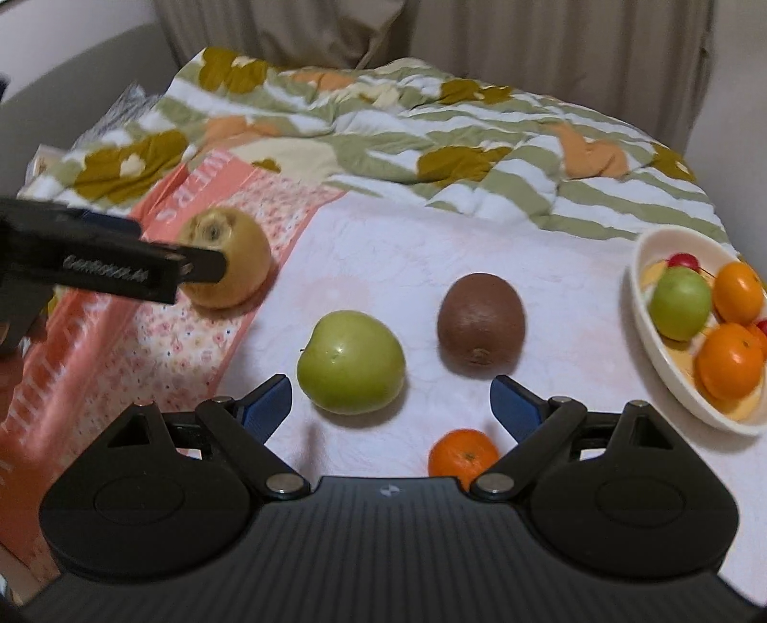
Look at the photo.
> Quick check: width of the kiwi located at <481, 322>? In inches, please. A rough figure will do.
2 in.
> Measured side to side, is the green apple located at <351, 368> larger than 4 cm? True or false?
True.
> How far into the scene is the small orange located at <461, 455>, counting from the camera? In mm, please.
148 mm.
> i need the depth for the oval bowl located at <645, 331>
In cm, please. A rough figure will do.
19 cm.
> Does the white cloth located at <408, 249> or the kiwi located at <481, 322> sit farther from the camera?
The white cloth.
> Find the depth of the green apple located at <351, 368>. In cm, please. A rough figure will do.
16 cm.
